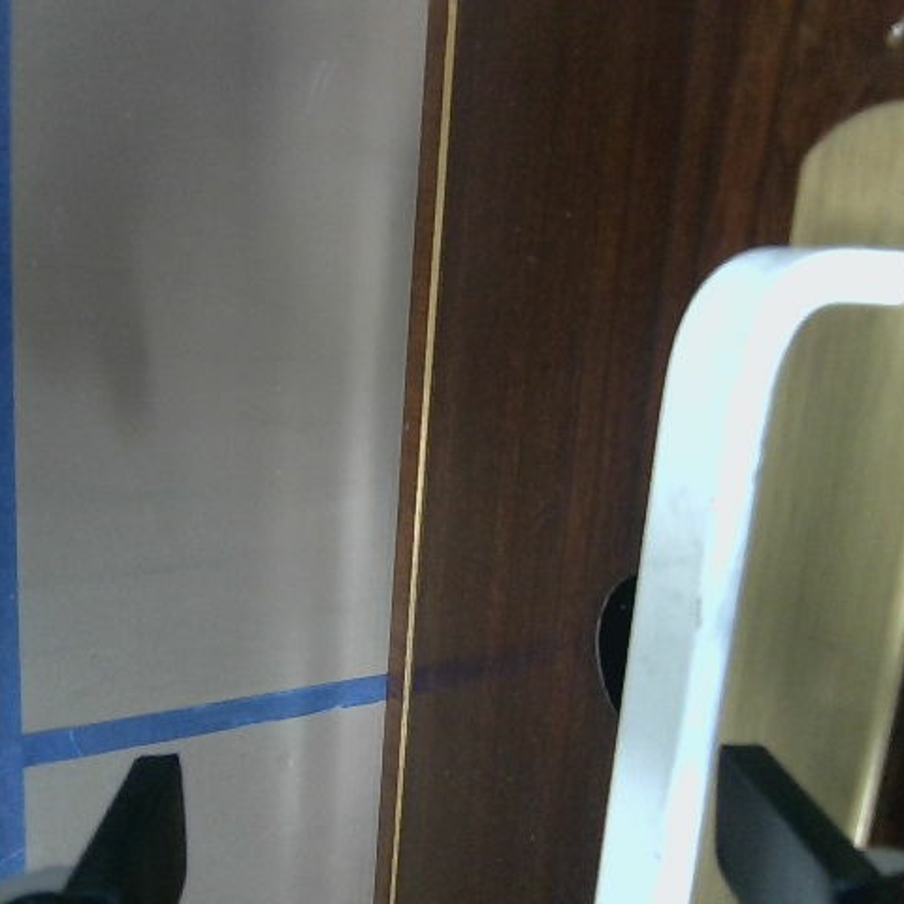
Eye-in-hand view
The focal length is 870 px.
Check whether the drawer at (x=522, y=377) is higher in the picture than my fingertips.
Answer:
yes
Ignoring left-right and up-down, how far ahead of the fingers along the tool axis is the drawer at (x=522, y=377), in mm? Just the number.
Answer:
66
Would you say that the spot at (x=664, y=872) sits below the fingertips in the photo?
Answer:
yes
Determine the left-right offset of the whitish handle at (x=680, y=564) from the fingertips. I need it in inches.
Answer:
1.2 to the right
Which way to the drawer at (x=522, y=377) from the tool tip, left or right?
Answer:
right
